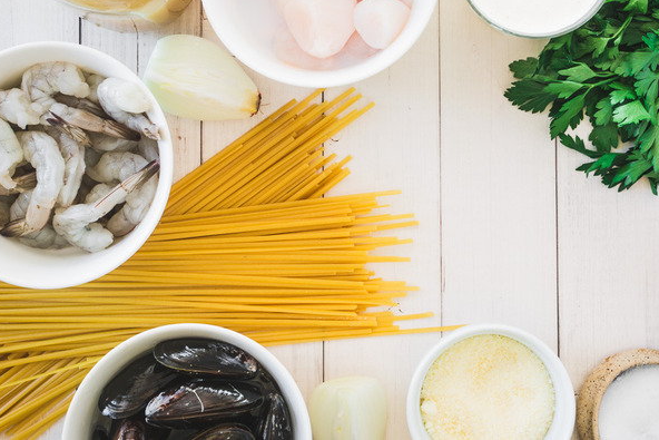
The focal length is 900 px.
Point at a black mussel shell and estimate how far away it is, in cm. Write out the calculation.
Location: (202, 403)
Edge pixels: (146, 412), (263, 394)
Size in the image = sqrt((263 - 146)^2 + (412 - 394)^2) = 118 px
Actual size ≈ 5.4 cm
Depth = focal length * actual size / size in the image = 900 * 5.4 / 118 = 41.2 cm
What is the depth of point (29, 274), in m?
0.43
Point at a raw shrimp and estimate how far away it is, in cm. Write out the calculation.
Location: (90, 214)
Edge pixels: (66, 238), (157, 164)
Size in the image = sqrt((157 - 66)^2 + (238 - 164)^2) = 117 px
Actual size ≈ 5.6 cm
Depth = focal length * actual size / size in the image = 900 * 5.6 / 117 = 43.1 cm
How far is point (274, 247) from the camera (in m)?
0.48
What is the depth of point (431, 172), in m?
0.50
